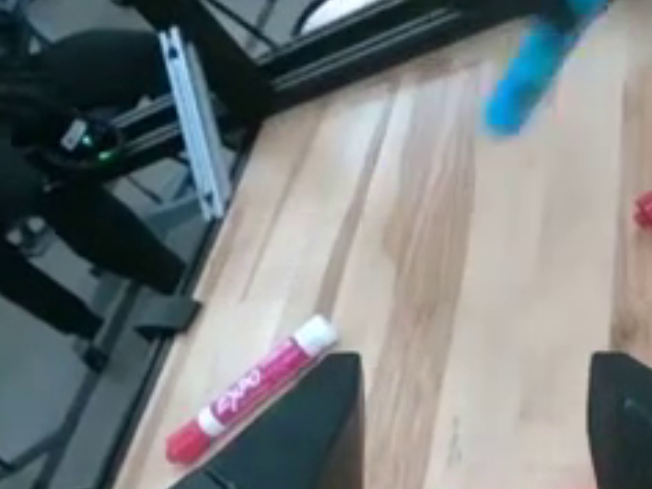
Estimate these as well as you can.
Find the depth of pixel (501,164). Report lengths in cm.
52.6 cm.

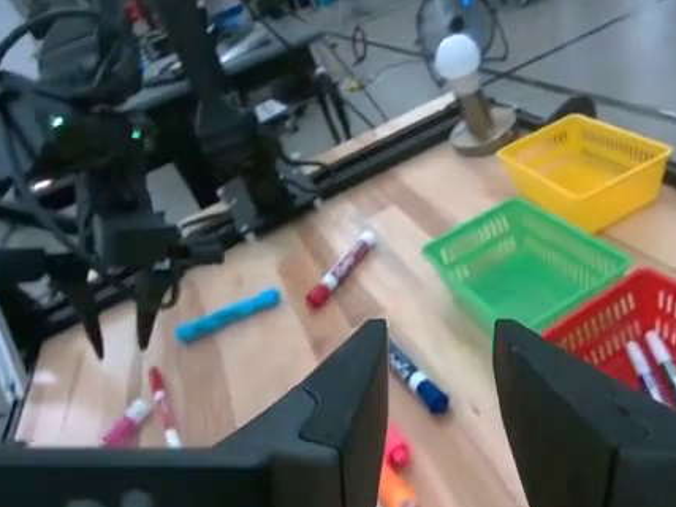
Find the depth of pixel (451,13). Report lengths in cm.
336.6 cm.

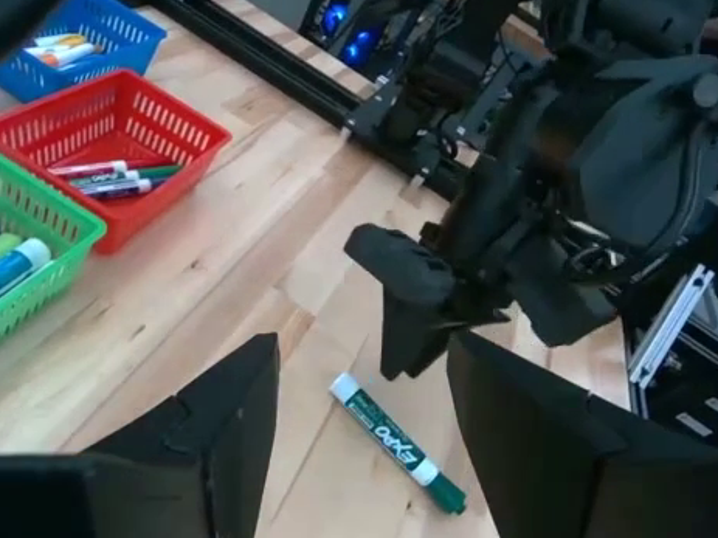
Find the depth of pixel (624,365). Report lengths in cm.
58.3 cm.

